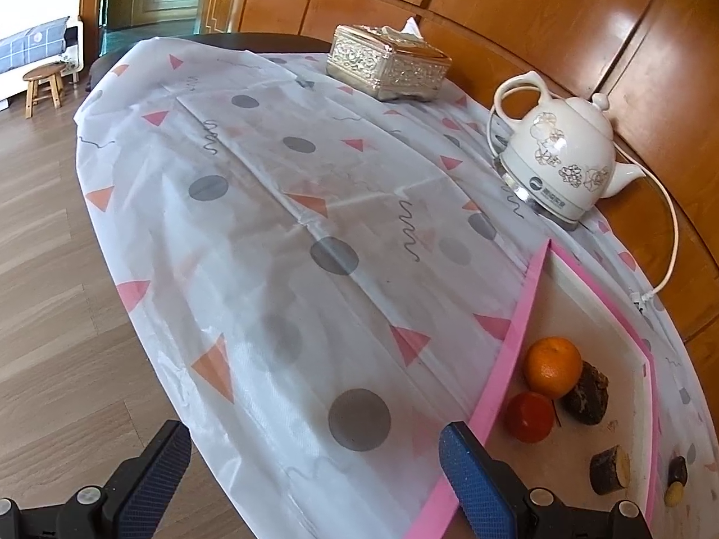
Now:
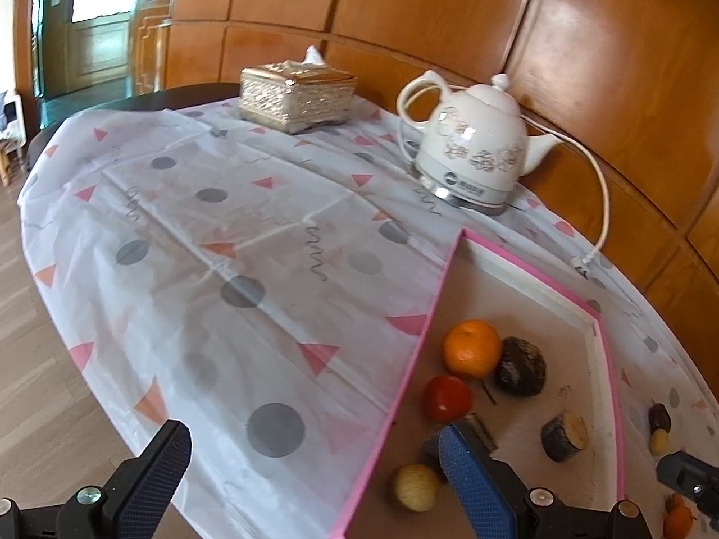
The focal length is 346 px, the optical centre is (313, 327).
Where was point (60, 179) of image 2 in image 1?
[127, 100]
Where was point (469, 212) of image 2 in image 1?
[547, 222]
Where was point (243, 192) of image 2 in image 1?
[332, 148]
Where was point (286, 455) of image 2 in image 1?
[368, 450]
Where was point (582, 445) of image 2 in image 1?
[625, 484]
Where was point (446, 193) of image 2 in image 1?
[527, 196]
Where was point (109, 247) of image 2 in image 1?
[182, 178]
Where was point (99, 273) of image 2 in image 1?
[166, 205]
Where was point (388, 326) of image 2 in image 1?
[477, 325]
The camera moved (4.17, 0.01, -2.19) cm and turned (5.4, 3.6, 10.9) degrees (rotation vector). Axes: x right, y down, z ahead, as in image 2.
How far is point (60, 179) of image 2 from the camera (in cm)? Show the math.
Match in image 1: (127, 100)
Lens distortion: too large to triangulate
Estimated depth ≈ 29.3 cm
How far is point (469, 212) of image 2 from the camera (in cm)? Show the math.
Match in image 1: (547, 222)
Lens distortion: too large to triangulate
Estimated depth ≈ 39.4 cm
